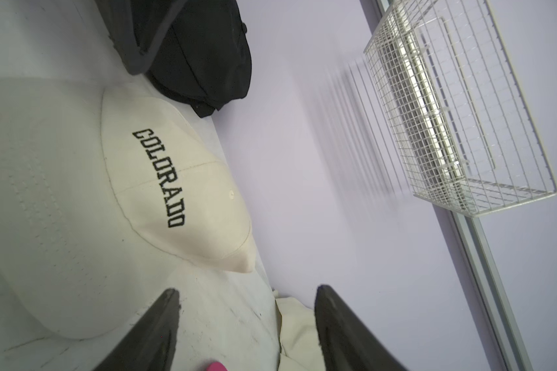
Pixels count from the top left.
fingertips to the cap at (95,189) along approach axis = 89 millimetres
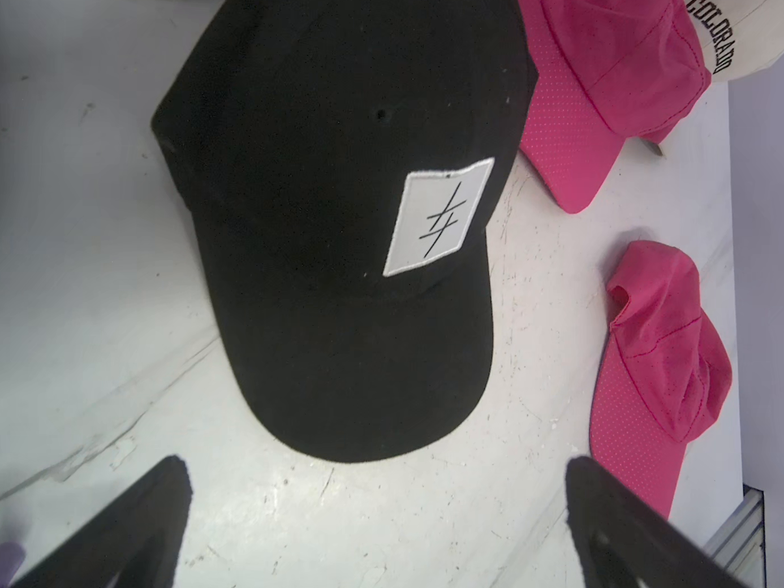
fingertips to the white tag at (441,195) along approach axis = 83 millimetres
